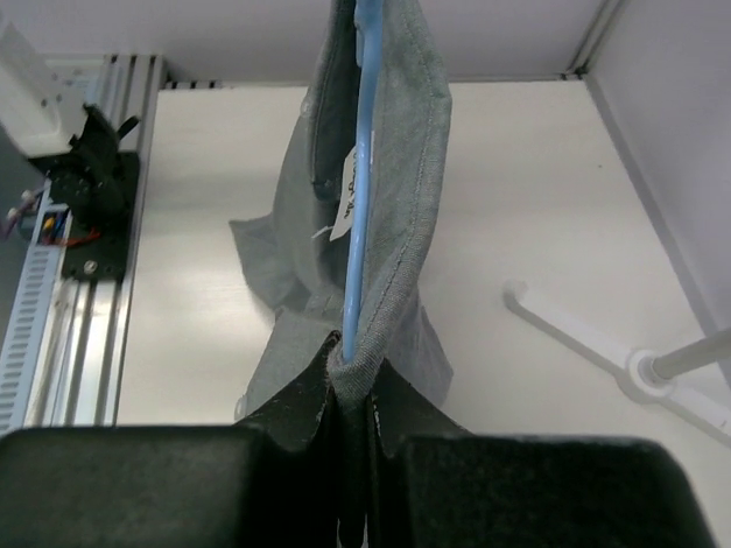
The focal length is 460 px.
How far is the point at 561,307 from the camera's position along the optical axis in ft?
1.81

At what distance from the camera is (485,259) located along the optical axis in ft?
1.97

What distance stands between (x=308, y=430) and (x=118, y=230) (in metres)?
0.58

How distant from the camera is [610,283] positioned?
1.958ft

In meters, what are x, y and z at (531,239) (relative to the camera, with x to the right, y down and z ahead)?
(0.225, -0.047, 0.620)

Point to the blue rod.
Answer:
(360, 170)

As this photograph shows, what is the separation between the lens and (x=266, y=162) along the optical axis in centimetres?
64.7

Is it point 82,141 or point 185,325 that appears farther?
point 185,325

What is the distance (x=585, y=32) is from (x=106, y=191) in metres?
0.79

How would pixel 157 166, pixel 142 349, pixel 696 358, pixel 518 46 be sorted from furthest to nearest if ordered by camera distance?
pixel 518 46
pixel 157 166
pixel 142 349
pixel 696 358

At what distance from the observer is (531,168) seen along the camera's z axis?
679 mm

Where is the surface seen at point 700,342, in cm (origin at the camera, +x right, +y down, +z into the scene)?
(32.6, 6.6, 44.0)

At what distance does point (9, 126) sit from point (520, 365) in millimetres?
581

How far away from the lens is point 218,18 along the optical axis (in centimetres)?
68.7

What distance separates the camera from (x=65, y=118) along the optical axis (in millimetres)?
442

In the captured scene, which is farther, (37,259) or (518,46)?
(518,46)

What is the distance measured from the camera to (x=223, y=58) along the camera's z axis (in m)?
0.75

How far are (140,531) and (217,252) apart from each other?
57.3 cm
